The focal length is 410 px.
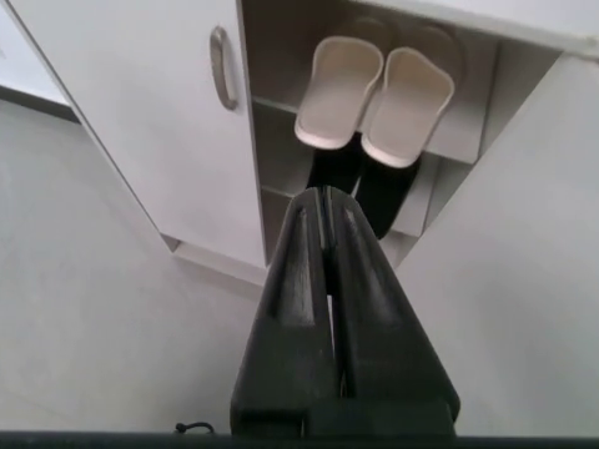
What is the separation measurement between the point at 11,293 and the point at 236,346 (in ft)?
2.106

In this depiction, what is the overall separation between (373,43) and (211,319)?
2.522ft

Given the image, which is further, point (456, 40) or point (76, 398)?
point (76, 398)

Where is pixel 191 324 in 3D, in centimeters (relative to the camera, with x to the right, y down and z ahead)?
(-28.4, 26.1, 105.9)

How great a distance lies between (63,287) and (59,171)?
0.384 m

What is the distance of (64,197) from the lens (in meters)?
1.224

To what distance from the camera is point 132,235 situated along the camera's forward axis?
1.169 metres

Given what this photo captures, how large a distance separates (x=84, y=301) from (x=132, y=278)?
0.138 meters

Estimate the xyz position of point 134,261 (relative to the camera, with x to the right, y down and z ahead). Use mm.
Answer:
(-466, 103, 1135)

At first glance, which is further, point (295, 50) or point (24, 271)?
point (24, 271)

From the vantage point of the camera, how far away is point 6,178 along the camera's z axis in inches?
49.57

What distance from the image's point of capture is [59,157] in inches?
49.53

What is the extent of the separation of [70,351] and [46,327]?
98mm

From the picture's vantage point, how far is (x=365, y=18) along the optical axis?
633 mm

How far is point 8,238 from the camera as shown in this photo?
1174 mm

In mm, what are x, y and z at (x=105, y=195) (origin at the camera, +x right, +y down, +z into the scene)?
(-591, -90, 1225)

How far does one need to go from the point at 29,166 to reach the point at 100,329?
1.990ft

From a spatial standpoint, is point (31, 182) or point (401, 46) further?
point (31, 182)

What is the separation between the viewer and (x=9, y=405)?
3.244 feet

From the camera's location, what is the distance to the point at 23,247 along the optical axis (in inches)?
45.66

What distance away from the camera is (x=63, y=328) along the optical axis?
1.060 metres
